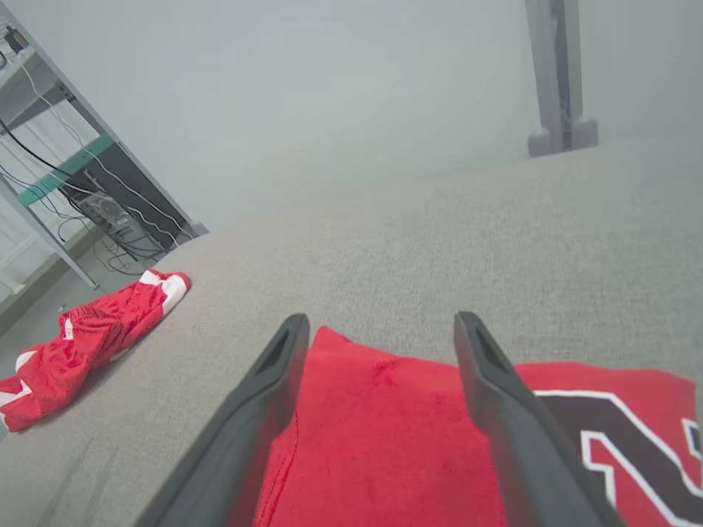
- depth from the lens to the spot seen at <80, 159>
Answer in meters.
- 1.536 m
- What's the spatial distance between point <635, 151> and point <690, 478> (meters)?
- 0.294 m
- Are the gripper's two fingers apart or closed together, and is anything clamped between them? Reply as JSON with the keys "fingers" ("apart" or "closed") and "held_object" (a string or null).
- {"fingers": "apart", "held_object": null}
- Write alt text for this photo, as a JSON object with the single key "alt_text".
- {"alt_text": "Two dark gripper fingers over a grey surface with two pieces of red fabric, with a pale wall behind and tangled cables at the left."}
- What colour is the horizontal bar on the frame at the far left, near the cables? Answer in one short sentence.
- The bar is teal green.
